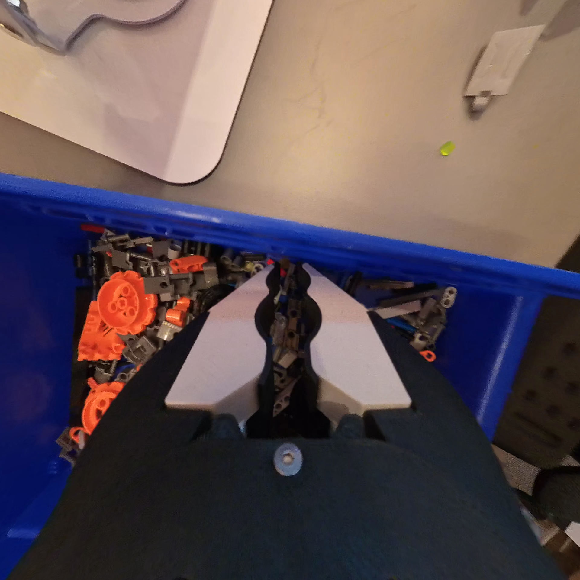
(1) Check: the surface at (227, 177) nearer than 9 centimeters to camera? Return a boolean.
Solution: false
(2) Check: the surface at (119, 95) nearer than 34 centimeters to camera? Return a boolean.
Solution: true
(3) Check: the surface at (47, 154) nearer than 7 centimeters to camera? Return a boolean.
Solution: false
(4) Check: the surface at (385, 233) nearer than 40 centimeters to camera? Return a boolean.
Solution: true
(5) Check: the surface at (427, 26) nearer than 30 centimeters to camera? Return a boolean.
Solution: true
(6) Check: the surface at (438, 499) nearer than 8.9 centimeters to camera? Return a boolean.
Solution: true
